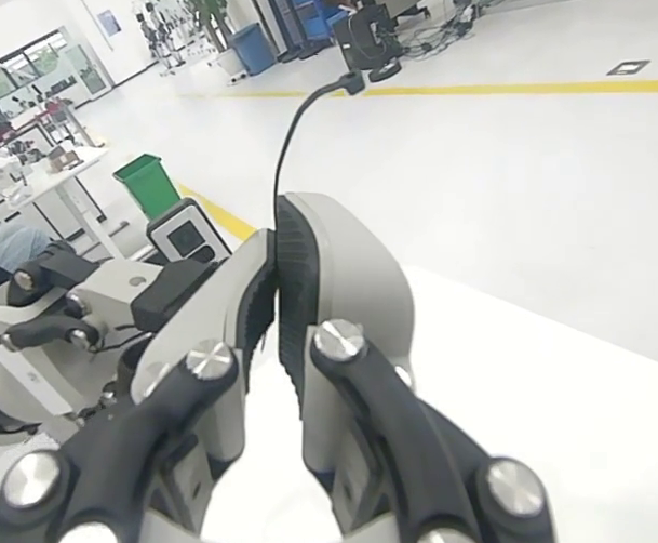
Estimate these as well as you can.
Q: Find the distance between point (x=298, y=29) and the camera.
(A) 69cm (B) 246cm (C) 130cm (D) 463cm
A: (D) 463cm
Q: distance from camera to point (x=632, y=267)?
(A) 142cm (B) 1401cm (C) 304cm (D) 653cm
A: (A) 142cm
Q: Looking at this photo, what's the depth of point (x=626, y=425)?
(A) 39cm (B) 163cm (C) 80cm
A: (A) 39cm
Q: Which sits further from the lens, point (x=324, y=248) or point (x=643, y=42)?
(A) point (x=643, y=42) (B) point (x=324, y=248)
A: (A) point (x=643, y=42)
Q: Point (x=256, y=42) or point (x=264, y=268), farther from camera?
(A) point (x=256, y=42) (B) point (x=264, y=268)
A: (A) point (x=256, y=42)
